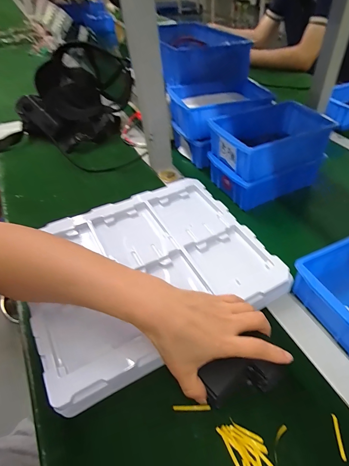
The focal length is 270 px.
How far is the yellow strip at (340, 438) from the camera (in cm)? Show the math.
Endpoints: (333, 413), (344, 462)
Real size ≈ 5.2 cm
Apparent size = √((344 − 333)² + (462 − 413)²) = 50 px
Depth = focal length × real size ÷ apparent size = 270 × 5.2 ÷ 50 = 28.1 cm
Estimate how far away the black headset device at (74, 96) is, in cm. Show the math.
Endpoints: (103, 48), (55, 144)
Real size ≈ 27.8 cm
Apparent size = √((103 − 55)² + (144 − 48)²) = 107 px
Depth = focal length × real size ÷ apparent size = 270 × 27.8 ÷ 107 = 70.1 cm
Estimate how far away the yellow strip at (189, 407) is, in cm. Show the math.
Endpoints: (172, 408), (210, 407)
Real size ≈ 4.2 cm
Apparent size = √((210 − 172)² + (408 − 407)²) = 38 px
Depth = focal length × real size ÷ apparent size = 270 × 4.2 ÷ 38 = 29.8 cm
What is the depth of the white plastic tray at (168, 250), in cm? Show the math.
Endpoints: (48, 401), (284, 263)
Real size ≈ 40.7 cm
Apparent size = √((284 − 48)² + (401 − 263)²) = 273 px
Depth = focal length × real size ÷ apparent size = 270 × 40.7 ÷ 273 = 40.3 cm
